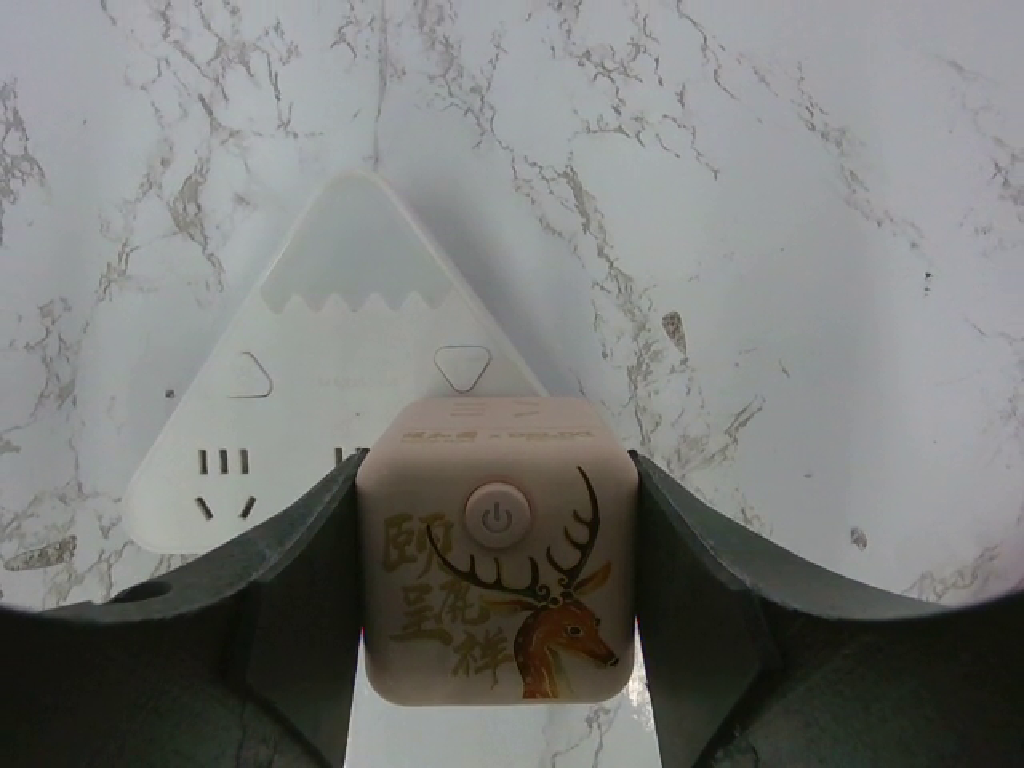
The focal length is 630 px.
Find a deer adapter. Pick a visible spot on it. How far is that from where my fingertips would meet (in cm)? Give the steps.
Where the fingertips would meet: at (501, 472), depth ≈ 14.9 cm
Deer adapter: at (500, 500), depth ≈ 11.8 cm
Forward = object depth - fingertip depth = 11.8 - 14.9 = -3.1 cm
Right of the fingertips ≈ 0.0 cm
Down from the fingertips ≈ 0.1 cm
Straight-line distance = sqrt(forward^2 + right^2 + down^2) = sqrt((-3.1)^2 + 0.0^2 + 0.1^2) = 3.1 cm
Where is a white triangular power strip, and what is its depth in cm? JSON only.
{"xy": [360, 324], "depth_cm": 18.5}
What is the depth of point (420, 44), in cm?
24.5
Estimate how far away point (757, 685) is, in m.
0.07
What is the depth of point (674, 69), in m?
0.24
